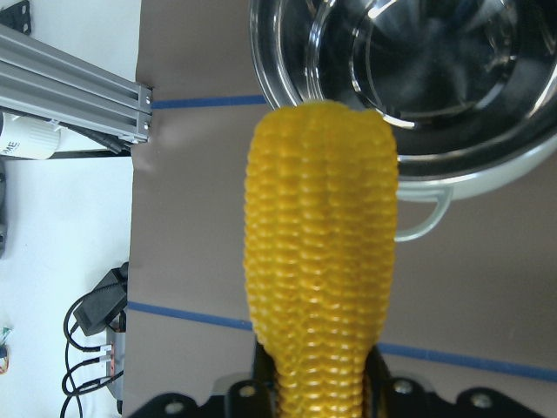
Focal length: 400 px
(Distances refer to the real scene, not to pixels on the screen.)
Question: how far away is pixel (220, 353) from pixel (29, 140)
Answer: Looks like 16.7 inches.

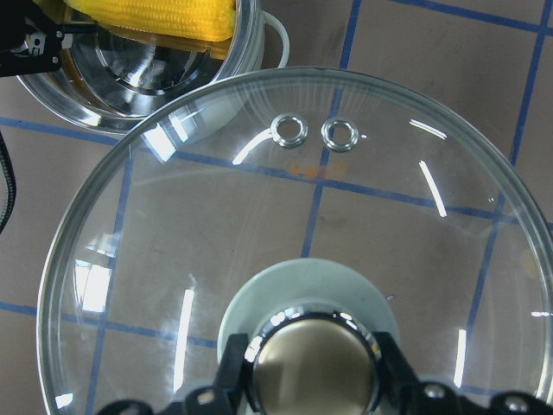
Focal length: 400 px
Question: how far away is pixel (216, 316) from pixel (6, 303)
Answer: Looks like 17.3 inches.

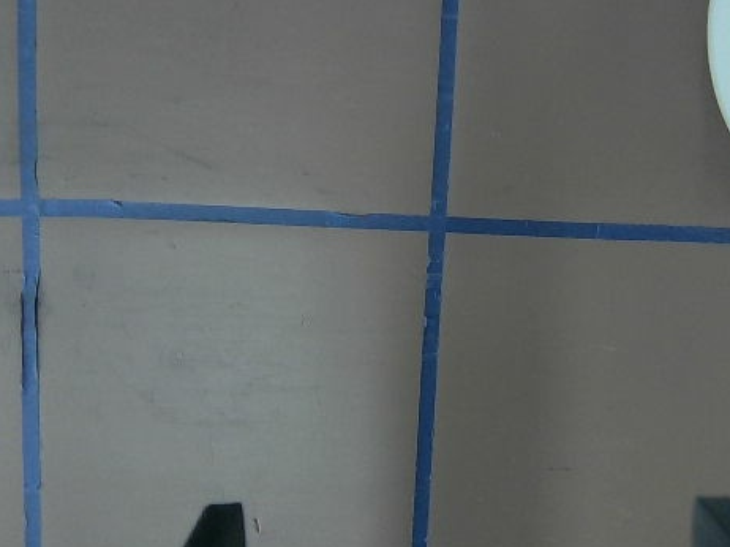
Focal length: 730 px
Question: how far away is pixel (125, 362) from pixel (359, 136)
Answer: Looks like 7.7 inches.

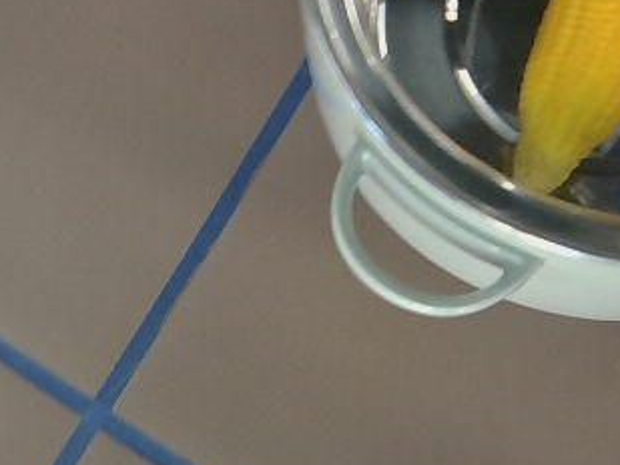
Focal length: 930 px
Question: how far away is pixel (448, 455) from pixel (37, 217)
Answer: Looks like 8.8 inches.

